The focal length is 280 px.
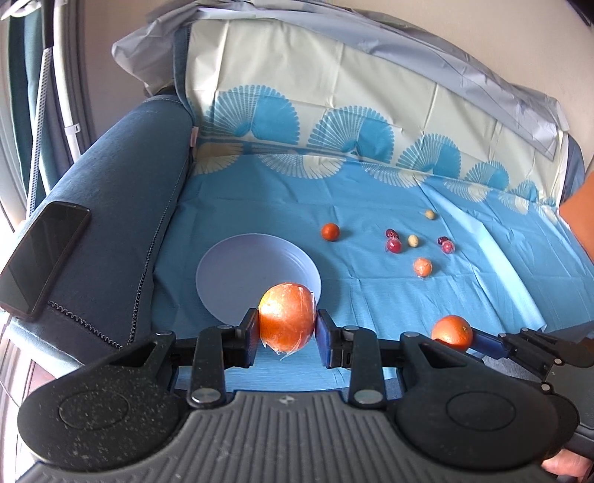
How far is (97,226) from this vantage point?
290 millimetres

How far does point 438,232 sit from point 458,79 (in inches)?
20.17

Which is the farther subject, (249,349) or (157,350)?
(249,349)

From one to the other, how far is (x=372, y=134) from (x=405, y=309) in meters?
0.530

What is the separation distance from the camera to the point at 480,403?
0.048 meters

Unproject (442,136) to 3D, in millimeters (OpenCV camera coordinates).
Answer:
(506, -369, 756)

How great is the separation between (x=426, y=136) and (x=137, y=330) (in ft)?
2.973

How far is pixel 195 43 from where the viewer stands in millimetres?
545

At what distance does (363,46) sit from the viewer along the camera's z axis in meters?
0.579

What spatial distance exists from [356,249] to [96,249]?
0.462 meters

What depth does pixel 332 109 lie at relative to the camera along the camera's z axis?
693 millimetres

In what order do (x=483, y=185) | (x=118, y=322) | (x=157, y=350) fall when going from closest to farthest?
(x=157, y=350)
(x=118, y=322)
(x=483, y=185)

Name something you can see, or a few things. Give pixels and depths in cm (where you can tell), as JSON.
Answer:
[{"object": "black phone", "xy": [40, 256]}, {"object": "dark blue armrest", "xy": [123, 207], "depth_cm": 34.7}, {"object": "blue fan-patterned cloth", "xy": [371, 297], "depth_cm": 47.1}, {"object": "orange cushion", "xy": [579, 222]}, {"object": "pale lilac plate", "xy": [237, 275], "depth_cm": 45.0}]

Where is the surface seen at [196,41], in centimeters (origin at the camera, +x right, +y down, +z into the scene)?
(-24.2, -53.8, 54.2)

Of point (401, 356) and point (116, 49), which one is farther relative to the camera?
point (116, 49)

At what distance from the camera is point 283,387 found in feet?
1.112

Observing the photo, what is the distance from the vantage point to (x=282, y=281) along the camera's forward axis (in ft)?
1.498

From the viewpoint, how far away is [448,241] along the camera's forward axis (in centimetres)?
58.4
